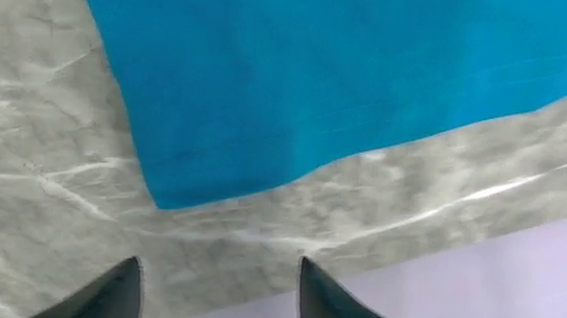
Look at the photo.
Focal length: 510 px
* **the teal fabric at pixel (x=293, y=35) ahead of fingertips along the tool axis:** 0.040 metres
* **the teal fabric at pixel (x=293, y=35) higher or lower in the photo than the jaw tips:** higher
